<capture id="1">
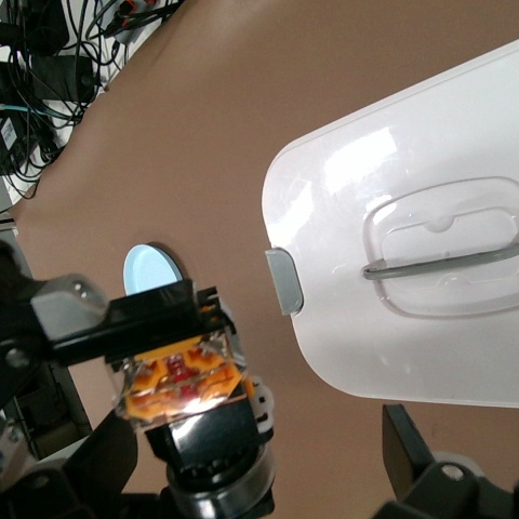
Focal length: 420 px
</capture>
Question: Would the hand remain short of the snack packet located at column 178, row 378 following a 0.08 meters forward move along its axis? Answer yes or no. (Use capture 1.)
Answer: no

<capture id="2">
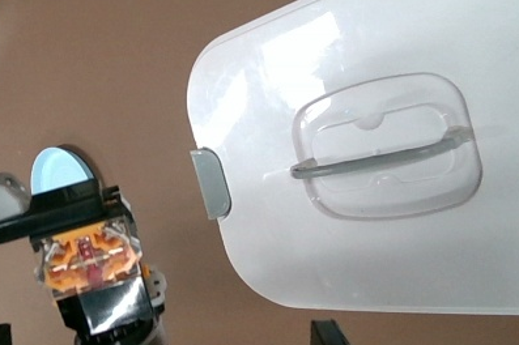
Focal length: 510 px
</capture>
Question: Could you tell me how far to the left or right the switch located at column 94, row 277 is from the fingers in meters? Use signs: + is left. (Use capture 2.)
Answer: 0.037

